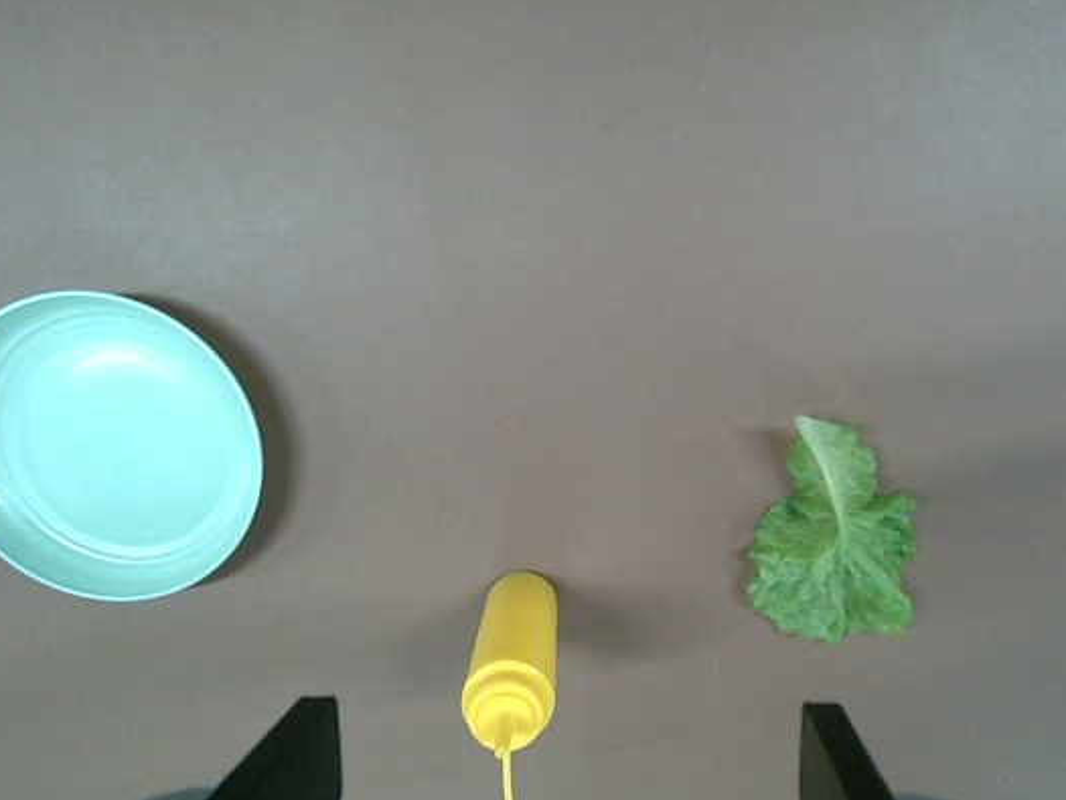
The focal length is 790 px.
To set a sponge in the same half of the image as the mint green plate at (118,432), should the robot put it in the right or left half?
left
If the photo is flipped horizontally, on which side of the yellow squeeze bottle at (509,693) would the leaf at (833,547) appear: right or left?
left
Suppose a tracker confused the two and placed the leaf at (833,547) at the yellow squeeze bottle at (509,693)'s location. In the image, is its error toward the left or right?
left
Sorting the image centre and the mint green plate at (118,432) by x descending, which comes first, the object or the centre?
the centre
